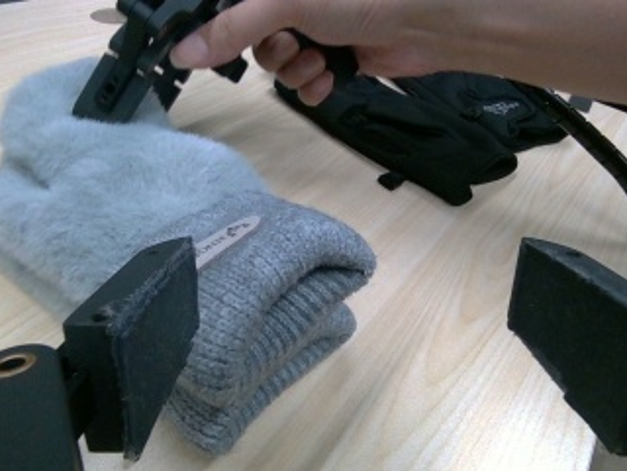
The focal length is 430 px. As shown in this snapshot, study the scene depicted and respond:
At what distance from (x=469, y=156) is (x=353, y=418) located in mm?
198

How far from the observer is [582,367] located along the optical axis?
0.251ft

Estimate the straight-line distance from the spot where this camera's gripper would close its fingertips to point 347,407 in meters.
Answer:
0.09

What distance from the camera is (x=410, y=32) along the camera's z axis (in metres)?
0.22

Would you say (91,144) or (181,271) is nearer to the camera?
(181,271)

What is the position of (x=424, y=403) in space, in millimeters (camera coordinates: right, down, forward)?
(48, 72, 181)

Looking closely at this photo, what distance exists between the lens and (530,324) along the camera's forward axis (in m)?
0.09

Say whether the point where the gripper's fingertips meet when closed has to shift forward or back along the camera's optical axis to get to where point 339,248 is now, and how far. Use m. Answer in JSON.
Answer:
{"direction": "forward", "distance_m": 0.040}

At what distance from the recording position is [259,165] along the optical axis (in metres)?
0.29

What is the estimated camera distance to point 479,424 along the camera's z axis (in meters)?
0.18

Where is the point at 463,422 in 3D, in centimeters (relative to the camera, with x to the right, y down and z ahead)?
(6.3, 7.8, 17.7)

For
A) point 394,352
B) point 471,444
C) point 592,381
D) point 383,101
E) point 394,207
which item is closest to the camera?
point 592,381

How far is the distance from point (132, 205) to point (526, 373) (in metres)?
0.19

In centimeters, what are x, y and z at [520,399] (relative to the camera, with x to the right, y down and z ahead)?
(9.2, 7.3, 18.7)

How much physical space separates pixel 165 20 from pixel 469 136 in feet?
0.73

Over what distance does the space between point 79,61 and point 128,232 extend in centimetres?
12.9

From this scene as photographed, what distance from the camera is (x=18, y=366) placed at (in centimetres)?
6.2

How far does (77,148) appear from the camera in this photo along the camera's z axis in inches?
7.74

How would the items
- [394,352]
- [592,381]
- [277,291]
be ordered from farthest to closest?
1. [394,352]
2. [277,291]
3. [592,381]

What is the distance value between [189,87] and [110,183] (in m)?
0.19

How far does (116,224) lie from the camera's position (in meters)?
0.17

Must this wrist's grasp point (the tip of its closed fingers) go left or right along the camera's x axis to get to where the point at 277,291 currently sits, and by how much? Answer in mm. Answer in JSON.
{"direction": "left", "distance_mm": 23}

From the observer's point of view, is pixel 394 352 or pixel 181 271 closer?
pixel 181 271

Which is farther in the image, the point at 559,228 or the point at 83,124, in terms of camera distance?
the point at 559,228

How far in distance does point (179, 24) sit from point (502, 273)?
0.707ft

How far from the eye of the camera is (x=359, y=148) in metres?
0.31

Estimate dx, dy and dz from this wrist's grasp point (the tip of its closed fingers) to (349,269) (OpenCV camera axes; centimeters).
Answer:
(0.4, 0.6, 5.4)
